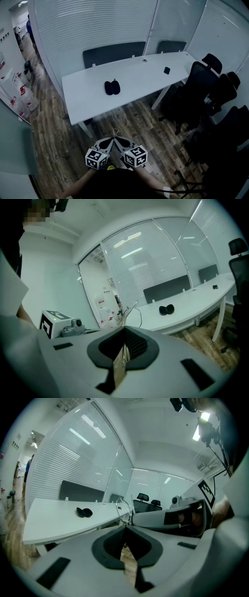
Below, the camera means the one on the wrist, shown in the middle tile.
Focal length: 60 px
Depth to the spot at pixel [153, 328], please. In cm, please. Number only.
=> 35.3
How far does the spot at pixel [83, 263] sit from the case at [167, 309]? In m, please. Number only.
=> 2.719
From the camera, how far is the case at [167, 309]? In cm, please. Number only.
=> 45.7
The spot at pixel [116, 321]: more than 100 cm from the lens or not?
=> yes
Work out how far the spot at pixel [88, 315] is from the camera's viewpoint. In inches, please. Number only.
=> 47.8
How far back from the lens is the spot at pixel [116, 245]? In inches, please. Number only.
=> 34.4
